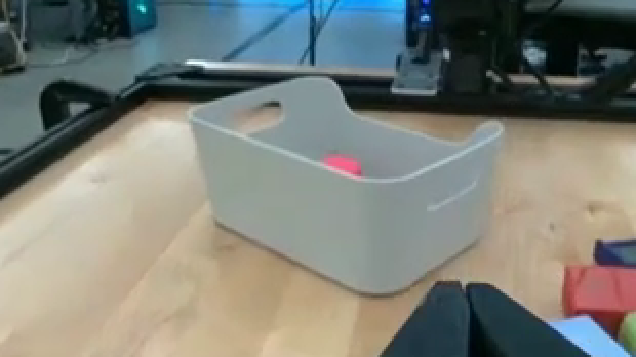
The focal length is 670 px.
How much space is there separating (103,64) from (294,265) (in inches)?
166.55

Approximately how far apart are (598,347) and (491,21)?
44.8 cm

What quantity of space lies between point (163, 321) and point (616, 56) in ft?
2.770

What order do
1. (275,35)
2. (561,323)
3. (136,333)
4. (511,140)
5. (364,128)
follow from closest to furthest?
(561,323)
(136,333)
(364,128)
(511,140)
(275,35)

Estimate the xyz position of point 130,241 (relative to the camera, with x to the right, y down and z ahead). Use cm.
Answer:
(-13.3, 4.5, 49.7)

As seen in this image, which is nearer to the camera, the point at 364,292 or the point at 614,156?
the point at 364,292

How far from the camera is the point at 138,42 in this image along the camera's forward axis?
16.003ft

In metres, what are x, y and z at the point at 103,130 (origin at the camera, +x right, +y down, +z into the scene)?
(-0.217, -0.049, 0.713)

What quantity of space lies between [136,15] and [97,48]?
44.5cm

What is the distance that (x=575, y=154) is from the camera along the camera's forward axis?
628 mm

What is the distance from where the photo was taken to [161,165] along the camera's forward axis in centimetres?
62.7

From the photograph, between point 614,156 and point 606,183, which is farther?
point 614,156

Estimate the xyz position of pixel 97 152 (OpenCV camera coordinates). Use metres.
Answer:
(-0.206, -0.024, 0.657)

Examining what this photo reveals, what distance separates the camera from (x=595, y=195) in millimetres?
543

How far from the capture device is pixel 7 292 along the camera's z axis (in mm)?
439

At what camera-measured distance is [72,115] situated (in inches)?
27.39

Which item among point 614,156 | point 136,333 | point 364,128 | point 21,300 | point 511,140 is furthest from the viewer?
point 511,140

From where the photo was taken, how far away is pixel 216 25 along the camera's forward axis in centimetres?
509.1

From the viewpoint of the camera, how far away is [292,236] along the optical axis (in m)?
0.447

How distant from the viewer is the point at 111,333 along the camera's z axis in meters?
0.396

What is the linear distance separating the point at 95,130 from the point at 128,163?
0.315ft

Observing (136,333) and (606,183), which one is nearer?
(136,333)

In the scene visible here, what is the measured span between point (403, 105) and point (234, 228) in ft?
1.074
